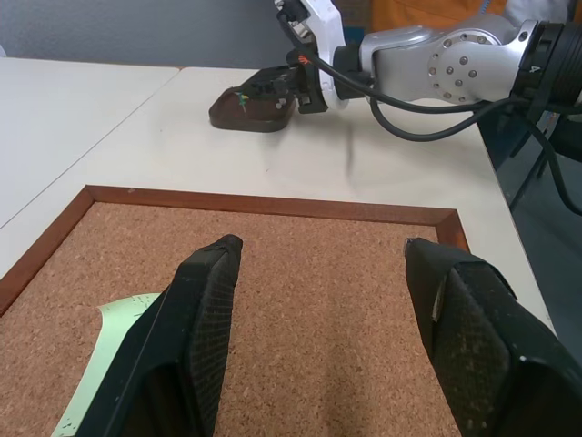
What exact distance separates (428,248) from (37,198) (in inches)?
13.02

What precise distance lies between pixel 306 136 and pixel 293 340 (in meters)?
0.234

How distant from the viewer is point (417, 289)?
0.091m

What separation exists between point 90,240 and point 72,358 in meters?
0.089

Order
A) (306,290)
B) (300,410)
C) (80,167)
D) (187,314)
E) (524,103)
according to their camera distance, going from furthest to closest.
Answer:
(80,167) > (524,103) > (306,290) > (300,410) > (187,314)

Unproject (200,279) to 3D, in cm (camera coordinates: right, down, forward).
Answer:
(-1.8, 1.2, 7.3)

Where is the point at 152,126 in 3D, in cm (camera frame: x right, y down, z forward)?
(-15.5, -10.6, 39.9)

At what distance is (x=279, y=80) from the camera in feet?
1.115

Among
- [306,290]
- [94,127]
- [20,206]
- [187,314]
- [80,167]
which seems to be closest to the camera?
[187,314]

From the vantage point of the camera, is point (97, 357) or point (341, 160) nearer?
point (97, 357)

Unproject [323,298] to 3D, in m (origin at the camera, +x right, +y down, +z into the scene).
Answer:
(0.019, 0.045, 0.208)

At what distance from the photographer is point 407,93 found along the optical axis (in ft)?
1.014

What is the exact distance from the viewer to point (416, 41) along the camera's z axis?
0.280 metres

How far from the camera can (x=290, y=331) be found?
191mm

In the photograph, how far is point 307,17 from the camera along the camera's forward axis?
30.0 centimetres

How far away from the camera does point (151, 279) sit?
22.0 cm

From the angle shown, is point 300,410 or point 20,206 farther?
point 20,206

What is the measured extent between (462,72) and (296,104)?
195 mm

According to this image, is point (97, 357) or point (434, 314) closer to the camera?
point (434, 314)

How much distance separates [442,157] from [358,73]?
0.109m

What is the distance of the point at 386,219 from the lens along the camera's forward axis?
0.837ft

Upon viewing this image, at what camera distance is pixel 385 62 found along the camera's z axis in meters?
0.300
